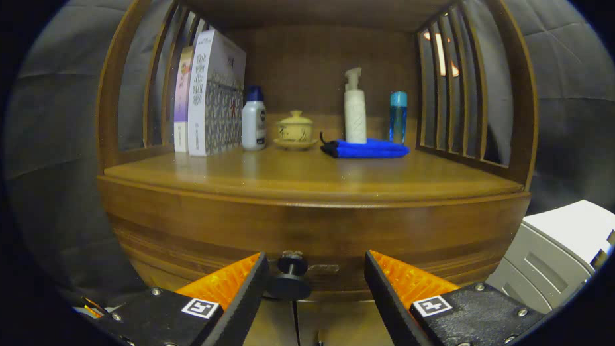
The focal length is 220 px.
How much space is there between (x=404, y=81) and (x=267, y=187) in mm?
479

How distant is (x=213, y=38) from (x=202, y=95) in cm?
11.9

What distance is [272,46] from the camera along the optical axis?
0.456 metres

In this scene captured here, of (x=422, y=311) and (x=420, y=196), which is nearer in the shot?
(x=422, y=311)

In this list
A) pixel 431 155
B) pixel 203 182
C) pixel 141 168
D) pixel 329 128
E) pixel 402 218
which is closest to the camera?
pixel 402 218

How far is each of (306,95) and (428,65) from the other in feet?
1.032

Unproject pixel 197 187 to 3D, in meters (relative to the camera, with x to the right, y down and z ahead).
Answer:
(-0.101, 0.017, 0.182)

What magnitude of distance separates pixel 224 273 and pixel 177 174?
154 millimetres

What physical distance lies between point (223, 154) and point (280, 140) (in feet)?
0.379

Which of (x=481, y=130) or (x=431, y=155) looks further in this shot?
(x=431, y=155)

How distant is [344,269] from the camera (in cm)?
18.2

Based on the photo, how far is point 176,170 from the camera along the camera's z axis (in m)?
0.235

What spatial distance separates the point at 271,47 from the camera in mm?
457

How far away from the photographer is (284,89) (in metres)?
0.488

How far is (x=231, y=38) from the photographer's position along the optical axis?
45.2cm

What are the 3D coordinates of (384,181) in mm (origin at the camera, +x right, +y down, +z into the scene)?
(78, 11, 210)

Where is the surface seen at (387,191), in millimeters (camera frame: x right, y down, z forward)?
(69, 19, 178)

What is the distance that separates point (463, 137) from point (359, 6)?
375 millimetres

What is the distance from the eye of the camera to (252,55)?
0.466 metres

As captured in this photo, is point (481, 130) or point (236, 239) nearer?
point (236, 239)

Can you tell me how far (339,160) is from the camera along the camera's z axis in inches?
12.71

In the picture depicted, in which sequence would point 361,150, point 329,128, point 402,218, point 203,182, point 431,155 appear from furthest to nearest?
point 329,128, point 431,155, point 361,150, point 203,182, point 402,218

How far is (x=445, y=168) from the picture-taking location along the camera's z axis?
10.55 inches
